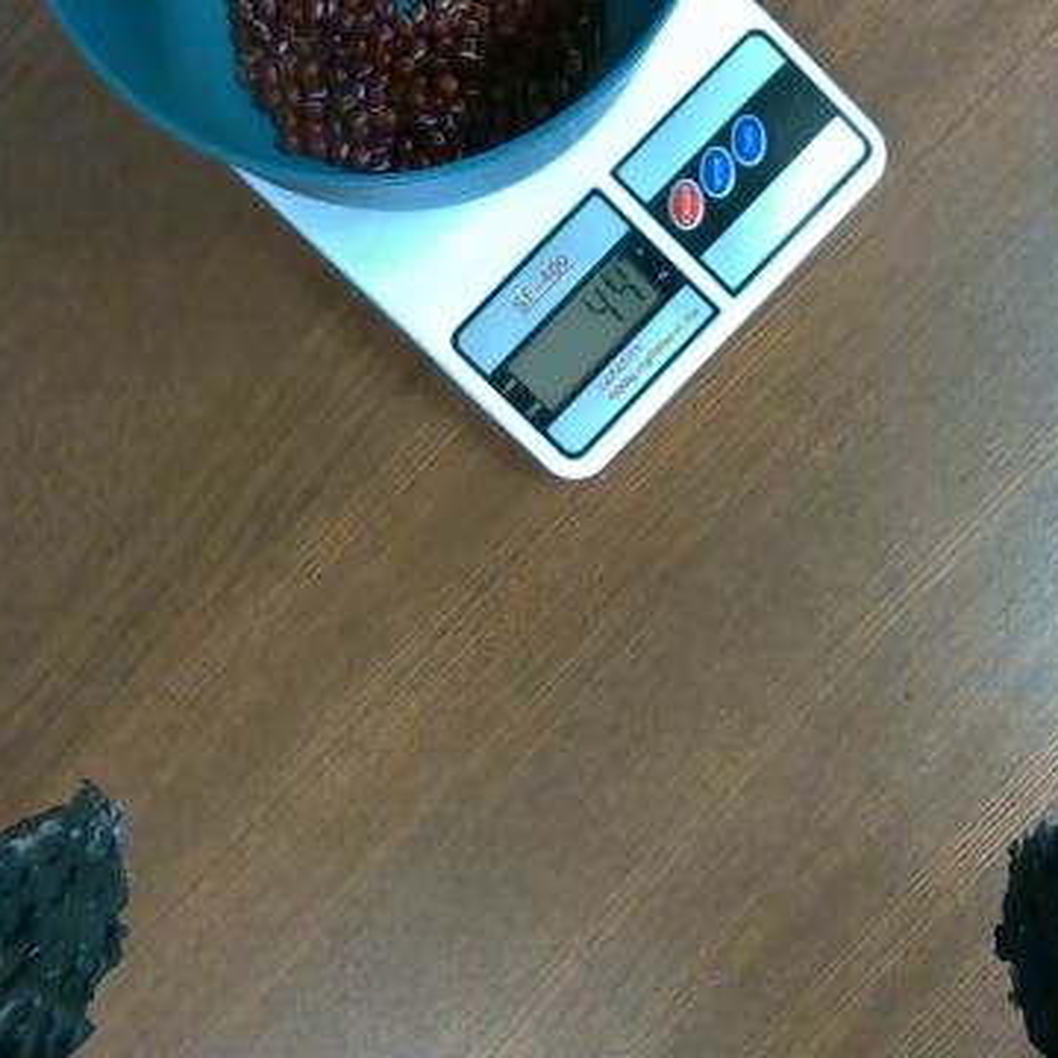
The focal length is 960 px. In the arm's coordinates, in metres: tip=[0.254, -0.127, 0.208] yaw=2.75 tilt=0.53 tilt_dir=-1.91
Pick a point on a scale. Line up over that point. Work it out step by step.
Scale: at (574, 283)
Where the gripper would land: (597, 686)
Gap right in the image ≈ -0.008 m
Gap up in the image ≈ 0.127 m
Image right, in the arm's axes = (cos(yaw), sin(yaw)) = (cos(2.75), sin(2.75)) = (-0.924, 0.382)
Image up, in the arm's axes = (-sin(yaw), cos(yaw)) = (-0.382, -0.924)
Move = gap right * image right + gap up * image up = -0.008 * (-0.924, 0.382) + 0.127 * (-0.382, -0.924) = (-0.041, -0.120) m
New position = tip + move = (0.254, -0.127) + (-0.041, -0.120) = (0.213, -0.247) m
Length of the move = sqrt((-0.041)^2 + (-0.120)^2) = 0.127 m
Lined up to begin with (within 0.02 m)? 0.127 >= 0.02, so no
